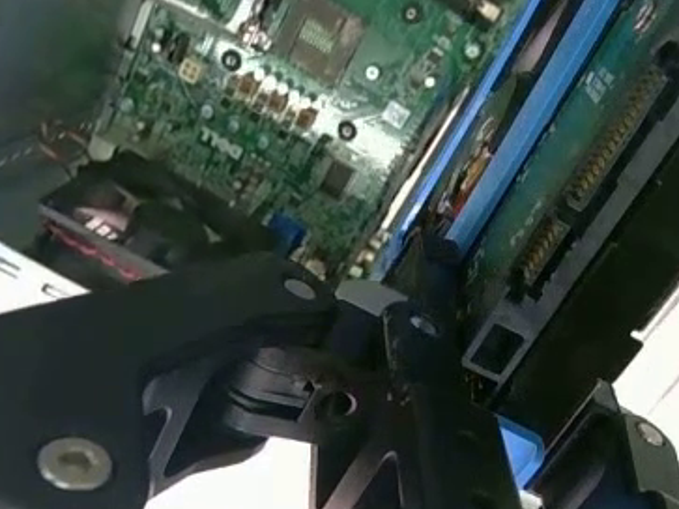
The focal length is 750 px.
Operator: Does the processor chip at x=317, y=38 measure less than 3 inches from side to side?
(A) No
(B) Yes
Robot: (B)
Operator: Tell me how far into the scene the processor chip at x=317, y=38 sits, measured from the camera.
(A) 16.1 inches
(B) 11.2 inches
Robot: (A)
